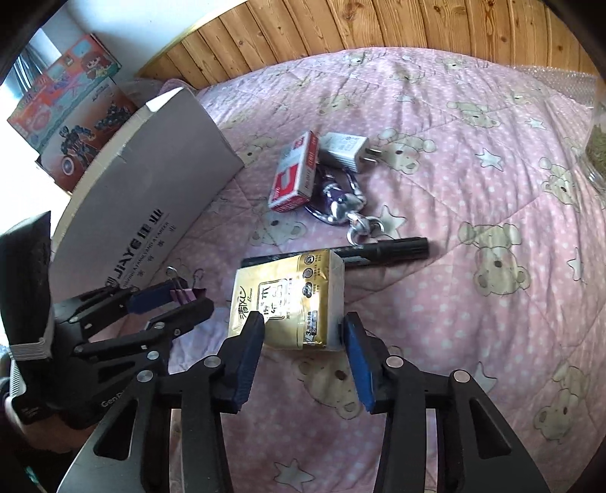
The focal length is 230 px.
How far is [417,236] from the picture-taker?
0.477ft

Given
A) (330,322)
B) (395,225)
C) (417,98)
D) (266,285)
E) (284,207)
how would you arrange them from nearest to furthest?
(330,322) < (266,285) < (395,225) < (284,207) < (417,98)

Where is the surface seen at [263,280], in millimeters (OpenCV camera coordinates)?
(-23, 14, 134)

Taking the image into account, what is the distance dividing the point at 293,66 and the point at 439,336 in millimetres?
545

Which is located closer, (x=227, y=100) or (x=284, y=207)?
(x=284, y=207)

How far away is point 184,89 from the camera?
0.501 ft

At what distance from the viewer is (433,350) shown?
112mm

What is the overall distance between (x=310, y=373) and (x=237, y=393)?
0.256ft

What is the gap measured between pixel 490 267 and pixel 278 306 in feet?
0.452

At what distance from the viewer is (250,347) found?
3.46 inches

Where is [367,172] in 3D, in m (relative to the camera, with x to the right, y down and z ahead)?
(0.055, -0.072, 0.184)

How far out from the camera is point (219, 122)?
1.164 feet

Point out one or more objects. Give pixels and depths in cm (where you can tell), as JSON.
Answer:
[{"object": "red-and-white staple box", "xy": [294, 176], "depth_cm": 17.3}, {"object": "purple keychain", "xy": [336, 199], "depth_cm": 16.6}, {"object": "black marker", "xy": [389, 248], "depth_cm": 13.8}, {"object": "clip", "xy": [185, 294], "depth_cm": 17.3}, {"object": "colourful toy box", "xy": [68, 109]}, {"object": "white charger plug", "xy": [347, 149], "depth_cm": 17.9}]

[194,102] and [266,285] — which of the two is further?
[194,102]

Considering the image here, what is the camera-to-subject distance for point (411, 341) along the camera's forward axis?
119mm

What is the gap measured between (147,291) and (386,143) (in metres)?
0.249

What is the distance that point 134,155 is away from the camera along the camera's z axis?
6.00 inches

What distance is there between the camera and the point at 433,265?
13.3 centimetres
